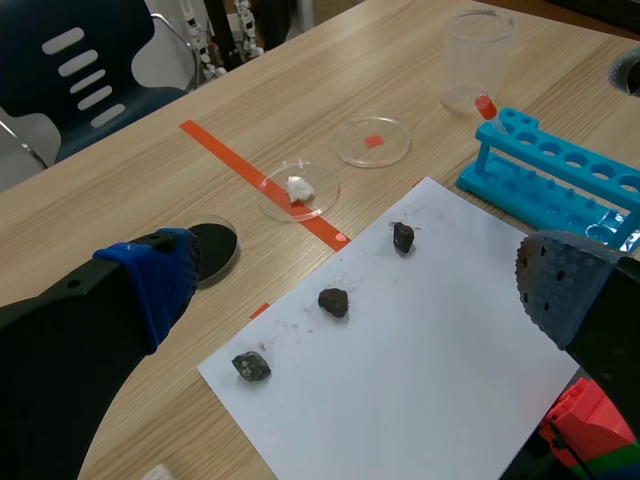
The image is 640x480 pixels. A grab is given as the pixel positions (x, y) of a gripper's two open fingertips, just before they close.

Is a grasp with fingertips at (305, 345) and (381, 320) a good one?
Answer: No

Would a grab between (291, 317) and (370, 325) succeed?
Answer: No

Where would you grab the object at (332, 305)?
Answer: [[307, 310], [360, 301]]

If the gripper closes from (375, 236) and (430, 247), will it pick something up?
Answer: Yes

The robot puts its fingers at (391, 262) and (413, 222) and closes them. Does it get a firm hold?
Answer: Yes

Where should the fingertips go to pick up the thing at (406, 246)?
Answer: [[381, 240], [424, 244]]

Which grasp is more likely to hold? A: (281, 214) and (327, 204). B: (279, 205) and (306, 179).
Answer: B

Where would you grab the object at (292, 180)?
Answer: [[278, 198], [323, 188]]

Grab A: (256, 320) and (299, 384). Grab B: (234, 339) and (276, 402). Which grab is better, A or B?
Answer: B

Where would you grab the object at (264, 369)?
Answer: [[230, 386], [276, 353]]

